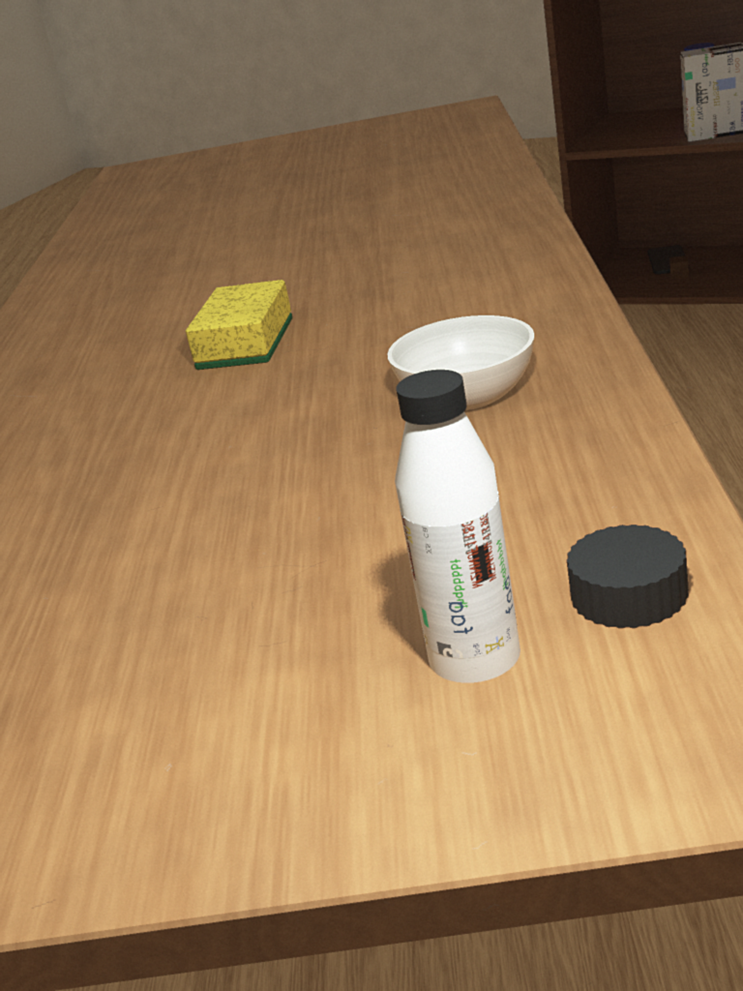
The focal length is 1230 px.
Prompt: What depth would a depth sensor at the camera report for the bowl at x=468, y=352? Tell me briefly.
Response: Looks like 91.0 centimetres.

Prompt: Looking at this photo, what's the depth of pixel x=639, y=555? Tell me briefly.
Response: 62.1 centimetres, roughly.

Prompt: Estimate the distance between the camera and the bottle at x=454, y=532. Tell me briefly.
Response: Approximately 55.3 centimetres.

Prompt: I need to know which of the sponge at x=240, y=325 and pixel x=445, y=183 is farther from the camera. Tell me briefly.
Response: Pixel x=445, y=183, by depth.

Prompt: distance from camera to the cap at x=628, y=576? Tell me briefly.
Response: Approximately 60.6 centimetres.

Prompt: How far does the cap at x=628, y=576 sit from the bowl at x=468, y=352? Tell me briefly.
Response: About 34.1 centimetres apart.

Prompt: How far off is pixel x=241, y=96 from whoever took this picture? Tell me briefly.
Response: Close to 446.7 centimetres.

